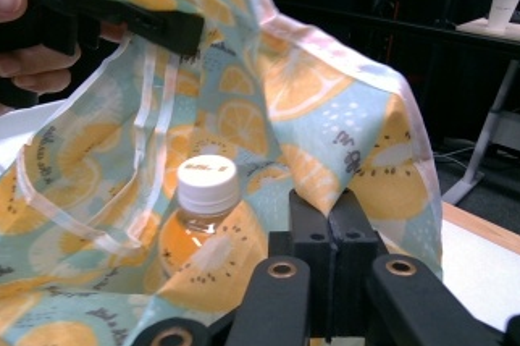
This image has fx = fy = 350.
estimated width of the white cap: 3 cm.
